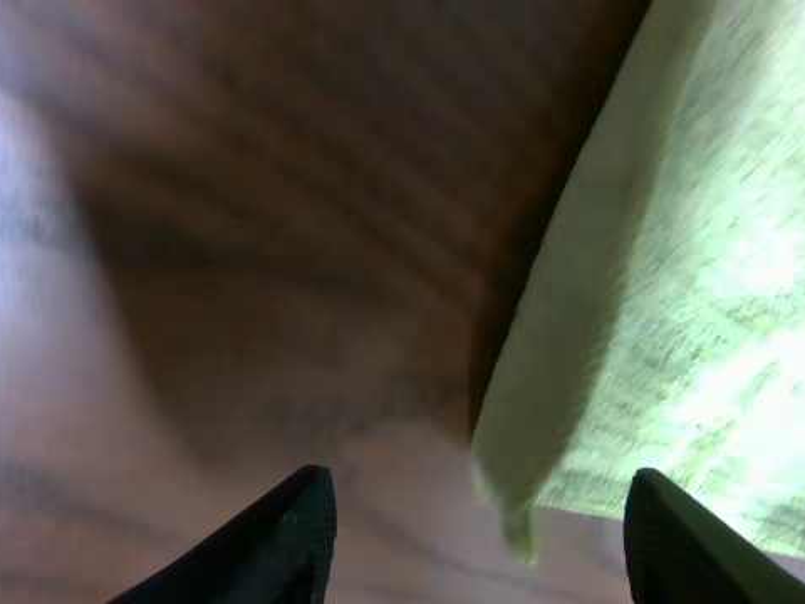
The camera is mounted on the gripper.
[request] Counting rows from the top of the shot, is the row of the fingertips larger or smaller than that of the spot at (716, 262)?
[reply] larger
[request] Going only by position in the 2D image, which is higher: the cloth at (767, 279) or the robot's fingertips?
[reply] the cloth at (767, 279)
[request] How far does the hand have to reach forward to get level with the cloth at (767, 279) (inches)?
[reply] 3.2 inches
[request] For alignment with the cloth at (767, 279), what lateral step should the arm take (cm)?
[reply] right: 8.9 centimetres
